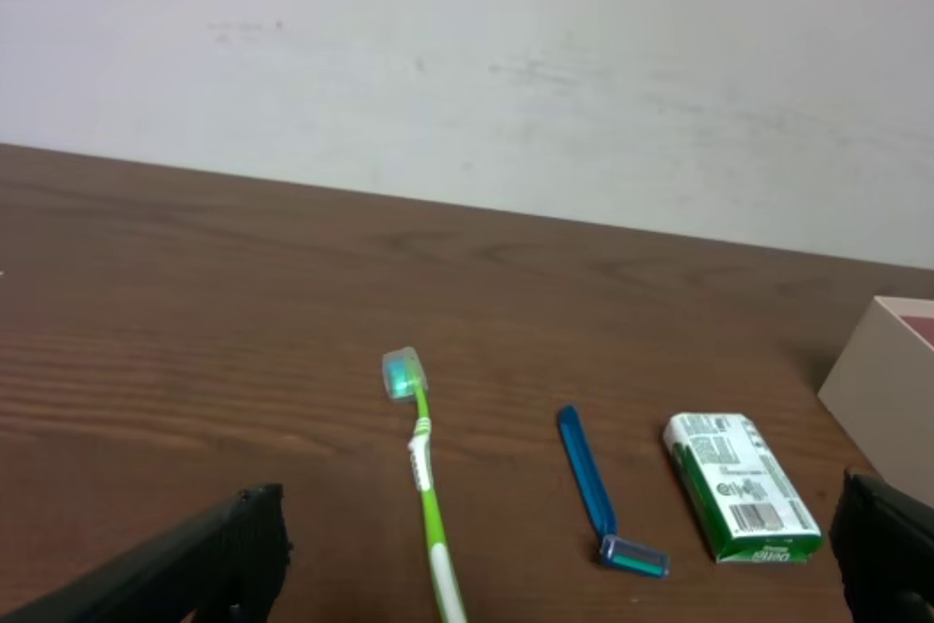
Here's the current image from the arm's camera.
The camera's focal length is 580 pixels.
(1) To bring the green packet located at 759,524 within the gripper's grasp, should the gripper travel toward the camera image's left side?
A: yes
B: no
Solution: B
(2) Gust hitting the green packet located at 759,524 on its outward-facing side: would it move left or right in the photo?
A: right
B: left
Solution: B
